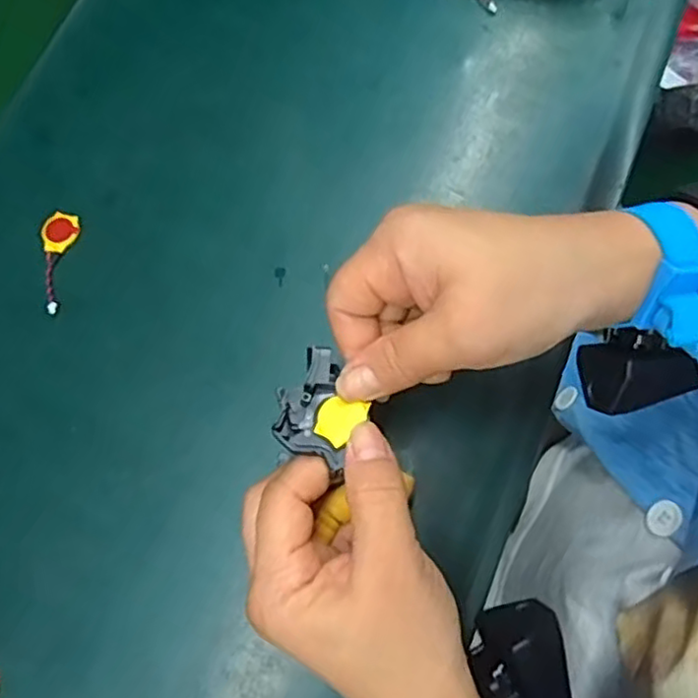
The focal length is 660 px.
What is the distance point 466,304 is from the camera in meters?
0.24

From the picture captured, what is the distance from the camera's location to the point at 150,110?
1.319ft

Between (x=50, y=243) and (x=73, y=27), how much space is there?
0.489ft

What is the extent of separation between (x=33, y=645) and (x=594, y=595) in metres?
0.29

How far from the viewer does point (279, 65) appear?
1.353ft

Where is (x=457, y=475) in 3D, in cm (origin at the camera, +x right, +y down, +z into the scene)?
(5.5, 6.5, 33.6)

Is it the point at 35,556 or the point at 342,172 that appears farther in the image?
the point at 342,172

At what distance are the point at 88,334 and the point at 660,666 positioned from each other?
0.31 metres

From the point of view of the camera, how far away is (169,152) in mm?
393

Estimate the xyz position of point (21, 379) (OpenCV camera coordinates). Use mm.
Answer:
(-172, 16, 347)

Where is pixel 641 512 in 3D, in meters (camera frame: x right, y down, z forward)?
(0.163, 0.091, 0.367)

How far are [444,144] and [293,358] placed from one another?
0.518ft

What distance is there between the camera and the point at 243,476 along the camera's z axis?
338mm

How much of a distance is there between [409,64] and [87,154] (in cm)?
20.3

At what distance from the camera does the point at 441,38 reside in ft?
1.38

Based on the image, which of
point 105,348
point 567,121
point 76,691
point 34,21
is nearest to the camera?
point 76,691

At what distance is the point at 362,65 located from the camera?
416 mm

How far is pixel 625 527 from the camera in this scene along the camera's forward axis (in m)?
0.37

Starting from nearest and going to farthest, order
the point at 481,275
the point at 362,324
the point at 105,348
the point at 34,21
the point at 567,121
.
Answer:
the point at 481,275 → the point at 362,324 → the point at 105,348 → the point at 567,121 → the point at 34,21

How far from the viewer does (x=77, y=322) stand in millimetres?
359

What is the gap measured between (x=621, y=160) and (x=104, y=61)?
1.045 ft

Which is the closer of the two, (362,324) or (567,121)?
(362,324)

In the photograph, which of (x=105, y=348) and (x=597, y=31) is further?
(x=597, y=31)
